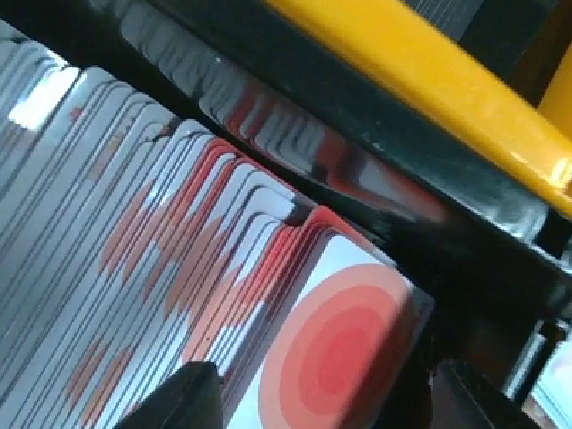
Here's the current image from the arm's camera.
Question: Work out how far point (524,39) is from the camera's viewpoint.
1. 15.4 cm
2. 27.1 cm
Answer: 1

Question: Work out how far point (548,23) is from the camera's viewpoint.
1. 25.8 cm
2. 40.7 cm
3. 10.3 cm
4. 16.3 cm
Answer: 4

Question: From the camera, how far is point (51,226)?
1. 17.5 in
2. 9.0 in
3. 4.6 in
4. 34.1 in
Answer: 3

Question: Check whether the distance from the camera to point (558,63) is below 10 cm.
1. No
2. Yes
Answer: 1

